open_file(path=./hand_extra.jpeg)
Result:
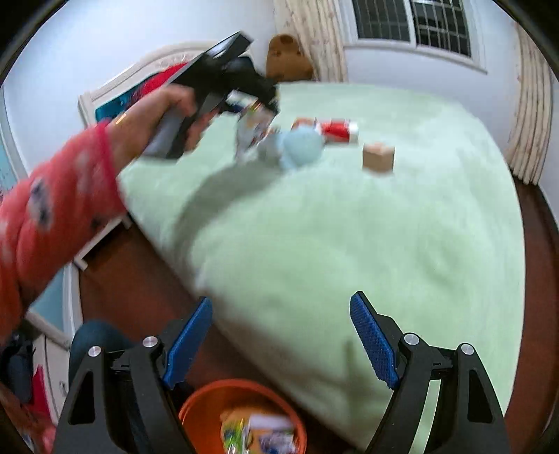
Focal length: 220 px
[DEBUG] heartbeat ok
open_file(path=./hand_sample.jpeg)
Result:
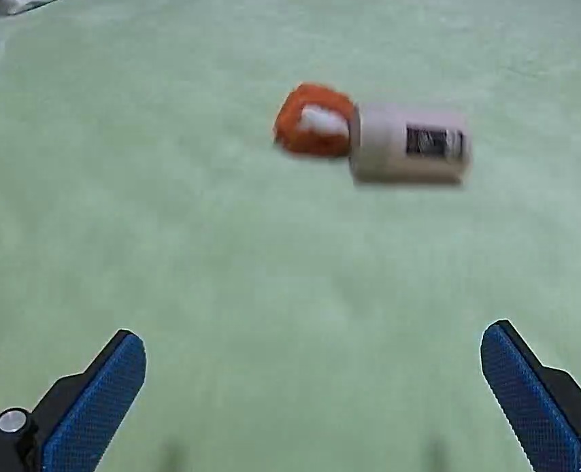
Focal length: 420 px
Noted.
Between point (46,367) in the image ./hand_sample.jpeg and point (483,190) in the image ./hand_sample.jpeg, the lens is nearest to point (46,367) in the image ./hand_sample.jpeg.
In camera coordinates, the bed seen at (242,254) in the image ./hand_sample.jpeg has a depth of 232 mm.
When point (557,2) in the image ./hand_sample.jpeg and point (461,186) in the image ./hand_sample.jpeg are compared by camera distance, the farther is point (557,2) in the image ./hand_sample.jpeg.
